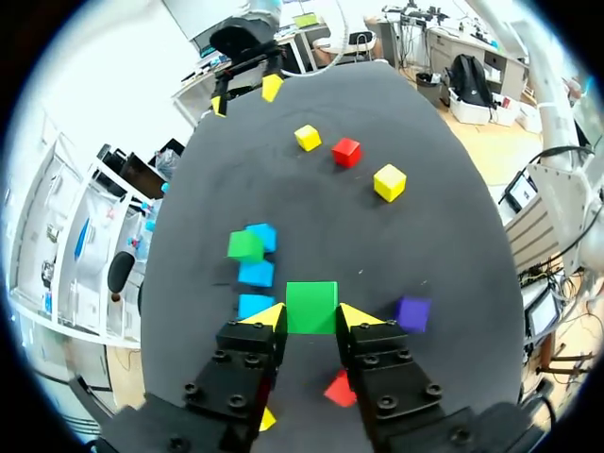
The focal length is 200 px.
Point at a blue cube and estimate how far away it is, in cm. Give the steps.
Pixel: (265, 231)
Edges: (255, 223), (276, 247)
Size in the image = sqrt((276 - 255)^2 + (247 - 223)^2) = 32 px
Real size ≈ 4.1 cm
Distance from the camera = focal length * real size / size in the image = 200 * 4.1 / 32 = 25.6 cm
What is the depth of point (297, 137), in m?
0.31
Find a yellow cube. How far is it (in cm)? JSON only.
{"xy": [389, 179], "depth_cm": 22.4}
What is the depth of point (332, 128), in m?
0.34
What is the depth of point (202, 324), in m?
0.24
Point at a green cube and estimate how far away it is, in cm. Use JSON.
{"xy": [311, 301], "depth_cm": 10.9}
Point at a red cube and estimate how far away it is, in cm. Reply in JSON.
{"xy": [346, 153], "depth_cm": 26.2}
